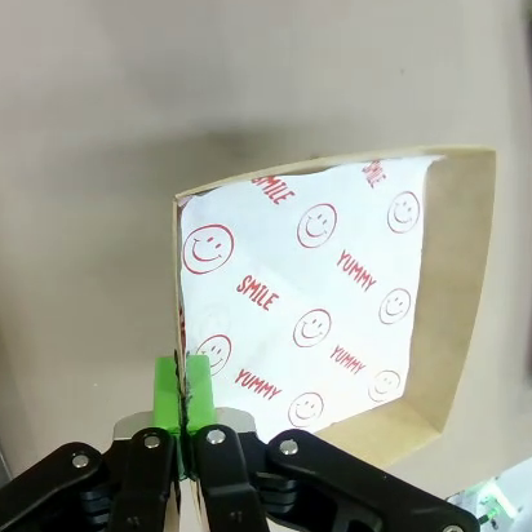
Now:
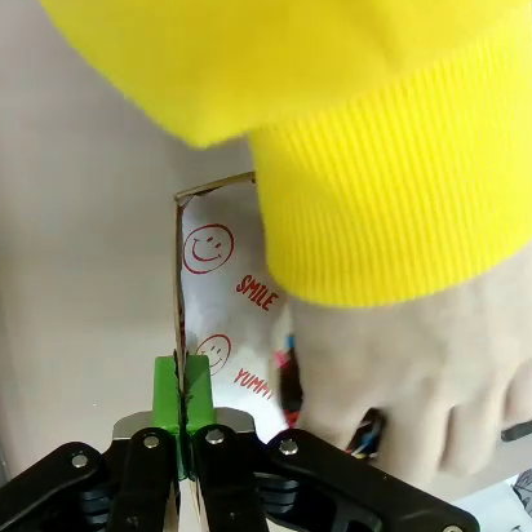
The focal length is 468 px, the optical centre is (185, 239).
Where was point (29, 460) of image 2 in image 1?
[31, 454]
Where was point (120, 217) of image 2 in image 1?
[104, 171]
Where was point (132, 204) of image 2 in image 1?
[115, 156]
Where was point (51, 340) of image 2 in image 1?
[42, 314]
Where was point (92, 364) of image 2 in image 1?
[88, 338]
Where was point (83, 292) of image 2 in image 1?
[71, 257]
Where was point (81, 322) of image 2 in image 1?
[73, 290]
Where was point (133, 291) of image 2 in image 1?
[125, 251]
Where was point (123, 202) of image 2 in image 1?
[106, 154]
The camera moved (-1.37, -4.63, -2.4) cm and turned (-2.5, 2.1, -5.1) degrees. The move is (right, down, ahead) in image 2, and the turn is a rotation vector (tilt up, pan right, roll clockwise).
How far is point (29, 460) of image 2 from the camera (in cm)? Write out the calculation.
Match in image 1: (31, 454)
Lens distortion: too large to triangulate
Depth ~ 35.8 cm
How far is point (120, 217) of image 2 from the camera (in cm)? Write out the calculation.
Match in image 1: (104, 171)
Lens distortion: small
Corrected for the turn = (104, 171) rotated by (2.5, -2.1, 5.1) degrees = (93, 142)
Shift in y = 142 - 217 = -75 px
Pixels from centre = 142 - 239 = -97 px
Depth = (focal length * move down - pixels from centre * move ahead) / shift = (468 * (-4.63) - (-97) * (-2.4)) / (-75) = (-2166.84 - 232.8) / (-75) = -2399.64 / (-75) = 32.0 cm
